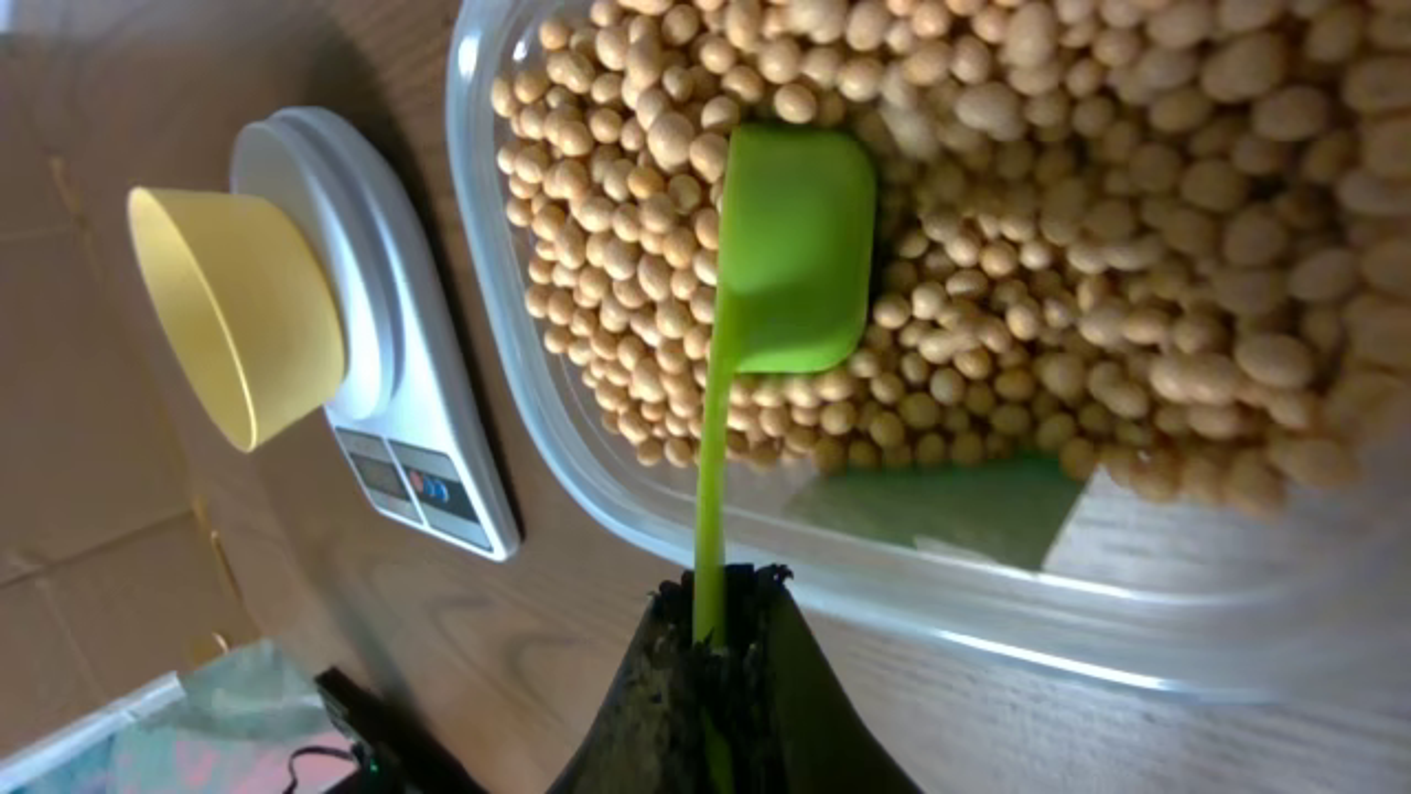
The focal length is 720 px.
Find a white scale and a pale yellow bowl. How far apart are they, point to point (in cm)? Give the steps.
White scale: pixel (404, 417), depth ≈ 34.1 cm
Pale yellow bowl: pixel (232, 274), depth ≈ 27.3 cm
Difference in the image plane ≈ 6.9 cm
Depth difference = 34.1 − 27.3 = 6.8 cm
Total distance = √(difference in the image plane² + depth difference²) = √(6.9² + 6.8²) = 9.7 cm
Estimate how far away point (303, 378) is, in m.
0.301
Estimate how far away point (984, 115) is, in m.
0.099
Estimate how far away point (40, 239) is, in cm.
84.6
